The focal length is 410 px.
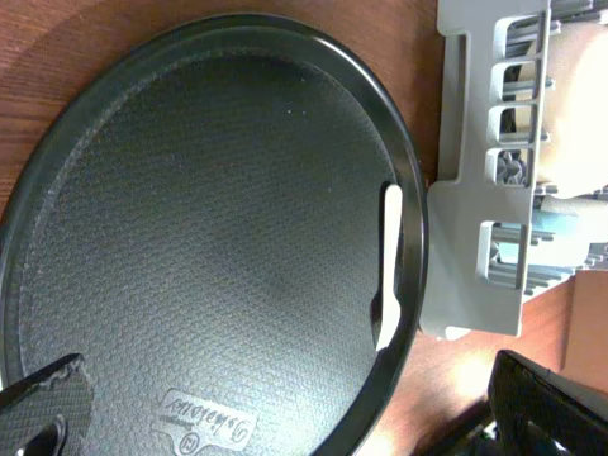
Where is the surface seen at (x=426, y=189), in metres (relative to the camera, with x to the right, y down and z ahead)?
(0.130, -0.041, 0.441)

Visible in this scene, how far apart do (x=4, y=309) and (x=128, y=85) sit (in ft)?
0.399

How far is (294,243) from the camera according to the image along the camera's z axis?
312mm

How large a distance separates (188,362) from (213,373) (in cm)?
2.3

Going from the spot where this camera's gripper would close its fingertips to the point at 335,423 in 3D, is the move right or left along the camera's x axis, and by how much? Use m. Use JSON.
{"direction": "right", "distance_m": 0.031}

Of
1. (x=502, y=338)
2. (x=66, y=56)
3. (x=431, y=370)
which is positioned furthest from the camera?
(x=502, y=338)

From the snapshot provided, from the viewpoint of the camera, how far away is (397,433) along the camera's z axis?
452 millimetres

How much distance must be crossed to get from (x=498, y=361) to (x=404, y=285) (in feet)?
1.072

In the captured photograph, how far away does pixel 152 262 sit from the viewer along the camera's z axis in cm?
23.6

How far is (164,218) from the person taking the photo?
238 millimetres

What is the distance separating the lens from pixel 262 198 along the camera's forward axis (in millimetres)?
287

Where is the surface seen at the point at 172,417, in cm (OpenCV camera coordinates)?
(-8.3, 11.9, 25.5)

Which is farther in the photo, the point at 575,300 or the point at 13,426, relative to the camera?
the point at 575,300

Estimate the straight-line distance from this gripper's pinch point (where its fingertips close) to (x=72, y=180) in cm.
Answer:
16.6

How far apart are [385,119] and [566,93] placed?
22.0 centimetres

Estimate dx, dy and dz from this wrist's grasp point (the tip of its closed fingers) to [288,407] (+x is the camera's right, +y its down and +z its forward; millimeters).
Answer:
(-9, 108, 230)

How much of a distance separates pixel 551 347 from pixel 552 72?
627 mm

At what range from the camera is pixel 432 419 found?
1.666 ft

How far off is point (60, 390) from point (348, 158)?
0.291m

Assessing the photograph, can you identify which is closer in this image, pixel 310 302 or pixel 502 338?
pixel 310 302

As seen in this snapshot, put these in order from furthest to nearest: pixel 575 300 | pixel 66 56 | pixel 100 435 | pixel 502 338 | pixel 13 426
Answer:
pixel 575 300 → pixel 502 338 → pixel 100 435 → pixel 66 56 → pixel 13 426

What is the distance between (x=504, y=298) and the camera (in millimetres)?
388

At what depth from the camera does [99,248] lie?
0.214m

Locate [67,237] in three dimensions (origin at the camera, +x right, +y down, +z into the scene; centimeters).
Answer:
(-11.9, 0.5, 20.3)

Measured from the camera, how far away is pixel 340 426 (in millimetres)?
372

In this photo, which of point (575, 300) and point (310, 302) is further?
point (575, 300)

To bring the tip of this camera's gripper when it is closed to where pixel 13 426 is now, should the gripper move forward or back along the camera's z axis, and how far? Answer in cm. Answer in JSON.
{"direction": "back", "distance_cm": 2.7}
